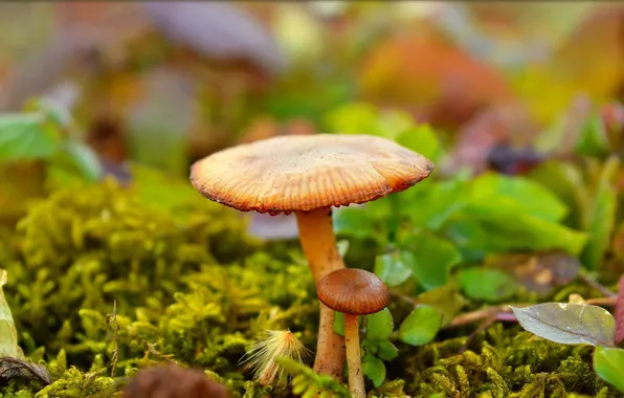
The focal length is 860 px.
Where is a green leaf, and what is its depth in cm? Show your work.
Pixel: (525, 233)
Endpoints: (466, 216), (584, 244)
Size in pixels = sqrt((584 - 466)^2 + (244 - 216)^2) = 121 px
Real size: about 3.2 cm
Distance from the camera = focal length * real size / size in pixels = 860 * 3.2 / 121 = 22.7 cm
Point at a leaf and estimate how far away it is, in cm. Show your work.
Pixel: (602, 216)
Endpoints: (592, 268), (613, 156)
Size in pixels = sqrt((613 - 592)^2 + (268 - 156)^2) = 114 px
Real size: about 3.0 cm
Distance from the camera = focal length * real size / size in pixels = 860 * 3.0 / 114 = 22.6 cm
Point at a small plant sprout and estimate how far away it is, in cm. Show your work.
Pixel: (273, 352)
Endpoints: (250, 368), (298, 339)
Size in pixels = sqrt((298 - 250)^2 + (368 - 339)^2) = 56 px
Real size: about 1.1 cm
Distance from the camera = focal length * real size / size in pixels = 860 * 1.1 / 56 = 16.9 cm
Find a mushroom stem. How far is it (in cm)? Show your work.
Pixel: (319, 267)
Endpoints: (315, 211), (334, 376)
Size in pixels = sqrt((334 - 315)^2 + (376 - 211)^2) = 166 px
Real size: about 3.6 cm
Distance from the camera = focal length * real size / size in pixels = 860 * 3.6 / 166 = 18.7 cm
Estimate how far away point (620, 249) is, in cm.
22.4
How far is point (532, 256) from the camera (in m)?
0.22
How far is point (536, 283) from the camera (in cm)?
21.4
